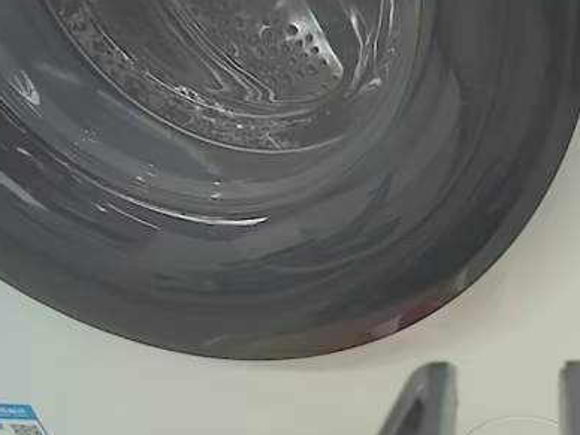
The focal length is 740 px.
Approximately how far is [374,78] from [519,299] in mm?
176

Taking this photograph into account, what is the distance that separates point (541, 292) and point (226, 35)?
269mm

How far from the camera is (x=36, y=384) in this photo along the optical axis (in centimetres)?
68.0

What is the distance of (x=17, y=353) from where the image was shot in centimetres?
66.9

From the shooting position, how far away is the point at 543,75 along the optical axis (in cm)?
42.1

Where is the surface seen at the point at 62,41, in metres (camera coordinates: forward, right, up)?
(0.576, -0.138, 0.109)

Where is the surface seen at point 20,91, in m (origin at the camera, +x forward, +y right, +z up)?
(0.572, -0.163, 0.075)

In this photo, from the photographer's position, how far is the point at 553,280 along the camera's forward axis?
1.636ft

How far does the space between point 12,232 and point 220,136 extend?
149 mm

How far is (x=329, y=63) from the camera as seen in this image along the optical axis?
526 mm

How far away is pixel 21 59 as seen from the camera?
57.2 cm

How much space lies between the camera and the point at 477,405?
0.56 metres

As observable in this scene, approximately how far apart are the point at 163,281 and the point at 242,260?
0.06m

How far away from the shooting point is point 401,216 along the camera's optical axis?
0.49 metres

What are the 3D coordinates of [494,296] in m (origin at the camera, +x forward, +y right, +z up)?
(0.517, 0.139, -0.052)

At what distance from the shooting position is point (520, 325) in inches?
20.50

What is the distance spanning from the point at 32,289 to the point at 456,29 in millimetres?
345
